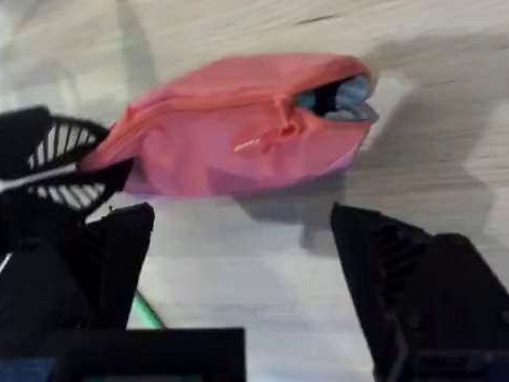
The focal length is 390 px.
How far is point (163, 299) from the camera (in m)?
0.385
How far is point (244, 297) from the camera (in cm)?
35.1
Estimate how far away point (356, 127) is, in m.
0.224
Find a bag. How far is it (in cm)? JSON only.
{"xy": [225, 133], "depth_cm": 25.2}
